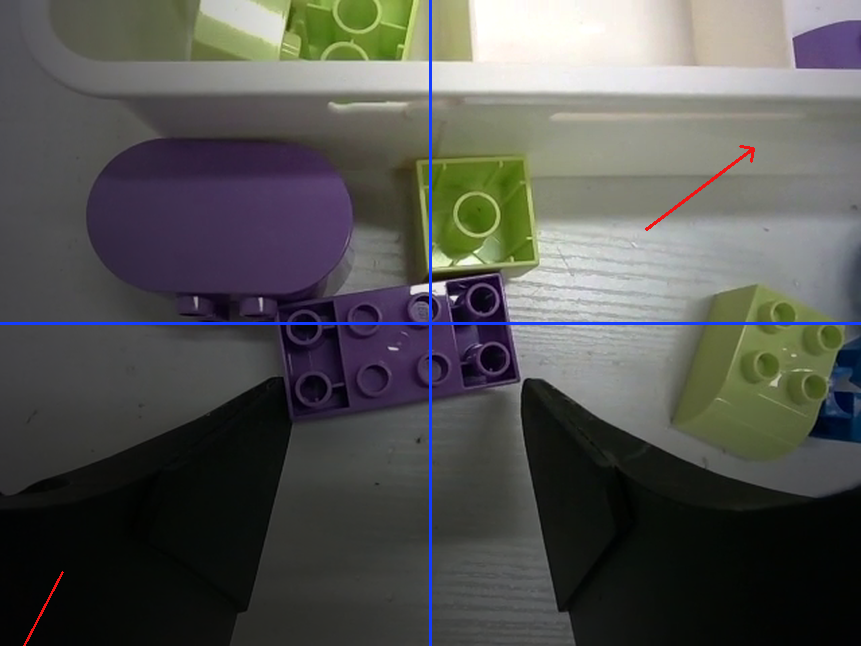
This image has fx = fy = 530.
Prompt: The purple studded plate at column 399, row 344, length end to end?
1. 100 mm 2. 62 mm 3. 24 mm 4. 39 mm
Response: 2

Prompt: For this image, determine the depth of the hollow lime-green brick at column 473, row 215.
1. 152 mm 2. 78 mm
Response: 1

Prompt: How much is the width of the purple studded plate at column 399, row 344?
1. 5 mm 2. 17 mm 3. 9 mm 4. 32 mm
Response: 4

